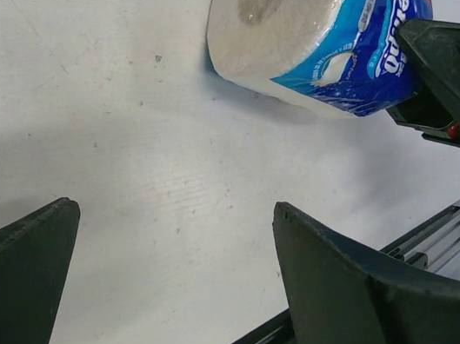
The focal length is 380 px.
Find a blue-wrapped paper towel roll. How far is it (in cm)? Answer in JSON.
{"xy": [310, 10], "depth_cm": 19.0}
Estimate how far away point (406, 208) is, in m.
0.48
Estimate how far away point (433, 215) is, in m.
0.56
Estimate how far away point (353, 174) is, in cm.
39.5
